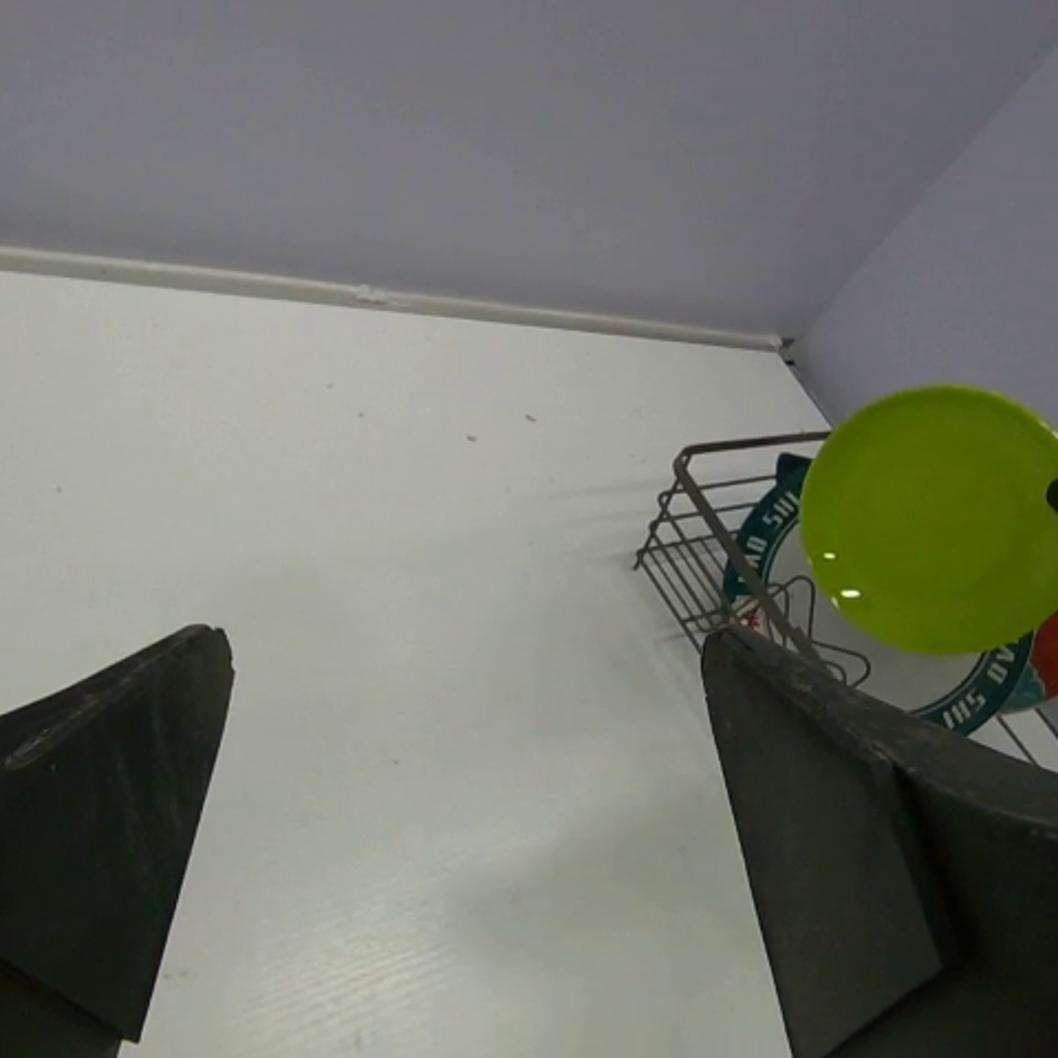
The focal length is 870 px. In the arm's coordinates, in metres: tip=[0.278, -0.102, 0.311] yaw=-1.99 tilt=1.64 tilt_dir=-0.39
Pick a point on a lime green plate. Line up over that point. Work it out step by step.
Lime green plate: at (937, 545)
Going straight down, the gripper lands at: (195, 1041)
Offset right in the picture ≈ 0.330 m
Offset up in the picture ≈ 0.242 m
Picture right, in the arm's axes = (cos(yaw), sin(yaw)) = (cos(-1.99), sin(-1.99)) = (-0.407, -0.913)
Picture up, in the arm's axes = (-sin(yaw), cos(yaw)) = (0.913, -0.407)
Move = offset right × picture right + offset up × picture up = 0.330 × (-0.407, -0.913) + 0.242 × (0.913, -0.407) = (0.087, -0.400) m
Target = tip + move = (0.278, -0.102) + (0.087, -0.400) = (0.365, -0.502) m
Length of the move = √(0.087² + (-0.400)²) = 0.409 m
Lined up to begin with (within 0.02 m)? 0.409 ≥ 0.02, so no
